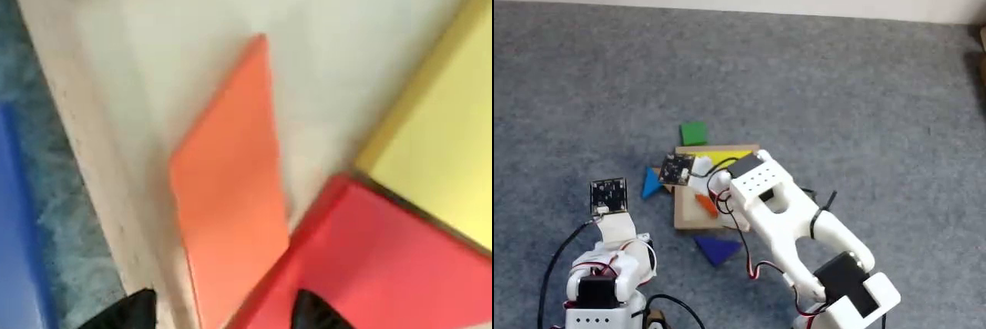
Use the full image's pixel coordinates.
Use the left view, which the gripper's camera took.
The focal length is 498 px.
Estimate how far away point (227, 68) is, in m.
0.114
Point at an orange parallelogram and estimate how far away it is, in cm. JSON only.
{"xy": [230, 200], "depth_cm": 11.9}
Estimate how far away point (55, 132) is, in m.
0.120
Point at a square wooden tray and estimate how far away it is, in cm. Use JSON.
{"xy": [82, 157], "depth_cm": 11.3}
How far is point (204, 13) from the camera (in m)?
0.110
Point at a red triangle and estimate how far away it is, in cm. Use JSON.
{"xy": [369, 279], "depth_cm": 12.6}
